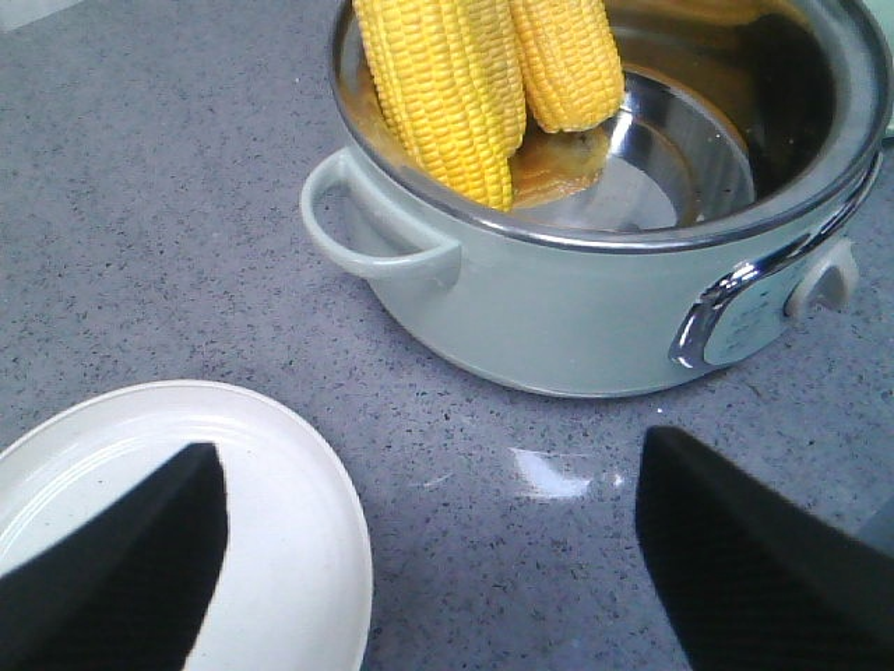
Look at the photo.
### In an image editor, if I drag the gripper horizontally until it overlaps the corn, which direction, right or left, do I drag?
Right

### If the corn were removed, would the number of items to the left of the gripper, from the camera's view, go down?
No

